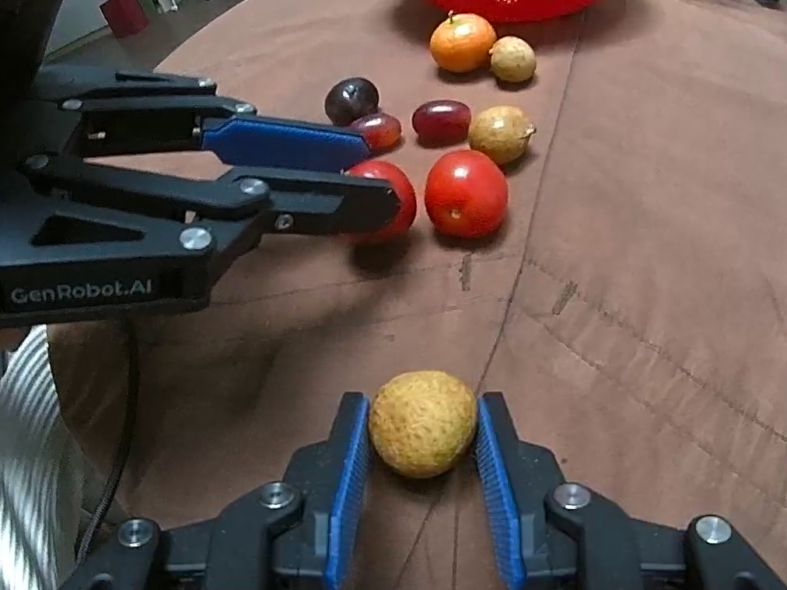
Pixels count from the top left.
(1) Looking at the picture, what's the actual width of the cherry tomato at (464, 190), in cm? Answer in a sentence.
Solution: My estimate is 3.0 centimetres.
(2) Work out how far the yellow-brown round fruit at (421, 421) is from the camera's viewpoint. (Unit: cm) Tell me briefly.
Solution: Close to 10.8 centimetres.
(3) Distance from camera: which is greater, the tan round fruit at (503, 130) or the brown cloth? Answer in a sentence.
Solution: The tan round fruit is more distant.
